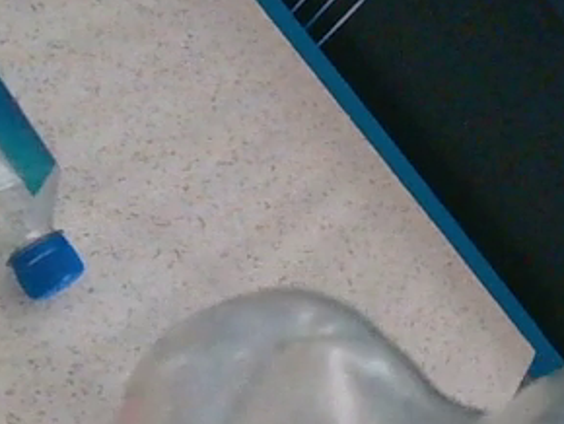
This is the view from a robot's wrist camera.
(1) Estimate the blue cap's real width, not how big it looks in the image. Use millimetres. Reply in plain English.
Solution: 29 mm
